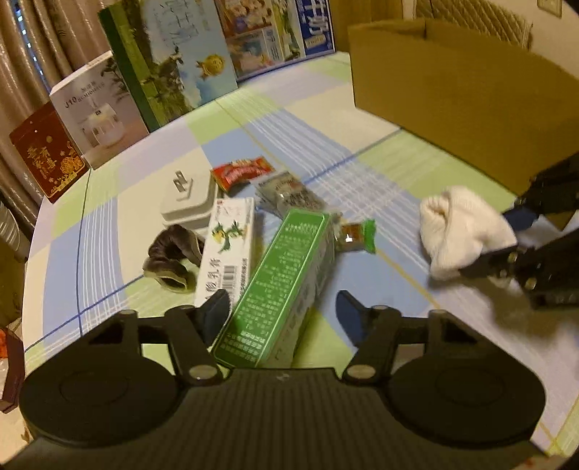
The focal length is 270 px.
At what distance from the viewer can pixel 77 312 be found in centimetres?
22.6

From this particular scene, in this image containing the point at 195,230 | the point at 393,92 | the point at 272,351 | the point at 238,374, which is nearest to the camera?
the point at 238,374

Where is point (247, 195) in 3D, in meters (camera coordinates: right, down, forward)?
(-0.038, -0.036, 0.288)

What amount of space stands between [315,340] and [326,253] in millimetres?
62

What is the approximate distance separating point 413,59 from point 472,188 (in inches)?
6.18

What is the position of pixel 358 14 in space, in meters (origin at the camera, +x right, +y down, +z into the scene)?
(0.239, -0.679, 0.628)

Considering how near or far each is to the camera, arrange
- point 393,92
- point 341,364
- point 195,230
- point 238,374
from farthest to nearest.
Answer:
point 393,92
point 195,230
point 341,364
point 238,374

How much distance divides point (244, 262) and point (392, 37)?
0.290 metres

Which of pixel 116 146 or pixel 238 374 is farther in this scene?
pixel 116 146

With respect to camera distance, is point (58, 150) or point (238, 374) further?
point (58, 150)

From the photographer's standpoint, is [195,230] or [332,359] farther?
[195,230]

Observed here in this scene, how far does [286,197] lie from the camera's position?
24.5 cm

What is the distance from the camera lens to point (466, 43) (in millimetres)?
292

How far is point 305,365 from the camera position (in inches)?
6.60

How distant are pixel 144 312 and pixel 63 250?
0.687ft

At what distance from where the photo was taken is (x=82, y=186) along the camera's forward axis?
0.390 metres

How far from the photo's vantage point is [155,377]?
0.175 feet

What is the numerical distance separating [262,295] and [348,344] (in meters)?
0.075

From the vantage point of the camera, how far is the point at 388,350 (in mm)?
68

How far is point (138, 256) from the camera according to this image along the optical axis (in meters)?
0.261

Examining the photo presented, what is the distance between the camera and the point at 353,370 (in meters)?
0.061

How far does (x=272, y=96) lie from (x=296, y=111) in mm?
88

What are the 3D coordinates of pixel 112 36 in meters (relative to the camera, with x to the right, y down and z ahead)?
(-0.281, -0.317, 0.290)
